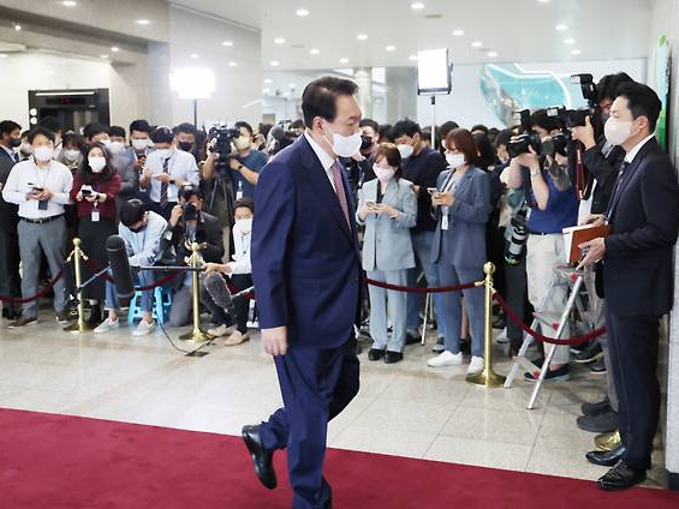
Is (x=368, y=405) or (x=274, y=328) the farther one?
(x=368, y=405)

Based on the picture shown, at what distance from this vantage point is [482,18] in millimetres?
15296

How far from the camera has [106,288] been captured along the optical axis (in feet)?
24.4

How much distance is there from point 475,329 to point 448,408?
0.98 m

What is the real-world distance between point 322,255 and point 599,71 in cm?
2071

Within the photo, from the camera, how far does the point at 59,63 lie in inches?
539

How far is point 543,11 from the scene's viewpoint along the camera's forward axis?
1461 centimetres

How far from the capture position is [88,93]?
42.6ft

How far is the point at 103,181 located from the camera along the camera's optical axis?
24.5 ft

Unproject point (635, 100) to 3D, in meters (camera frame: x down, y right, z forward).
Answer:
(-0.70, 1.34, 3.68)

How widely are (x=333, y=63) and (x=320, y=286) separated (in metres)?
19.8

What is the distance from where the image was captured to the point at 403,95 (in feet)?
76.9

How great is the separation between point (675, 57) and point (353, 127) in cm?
175

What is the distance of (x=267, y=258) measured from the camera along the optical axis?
3114mm

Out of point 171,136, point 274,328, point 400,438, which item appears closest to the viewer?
point 274,328

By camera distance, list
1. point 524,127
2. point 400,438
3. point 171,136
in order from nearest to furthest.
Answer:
point 400,438, point 524,127, point 171,136

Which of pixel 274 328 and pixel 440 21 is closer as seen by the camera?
pixel 274 328

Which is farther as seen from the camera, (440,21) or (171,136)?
(440,21)

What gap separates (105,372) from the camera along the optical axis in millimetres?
5902

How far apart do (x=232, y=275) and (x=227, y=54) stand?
29.1 feet

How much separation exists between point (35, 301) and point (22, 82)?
7850mm

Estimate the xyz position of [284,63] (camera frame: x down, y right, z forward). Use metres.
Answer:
(-5.19, -1.50, 21.83)

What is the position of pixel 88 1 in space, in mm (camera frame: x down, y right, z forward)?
(-3531, -3505, 11192)
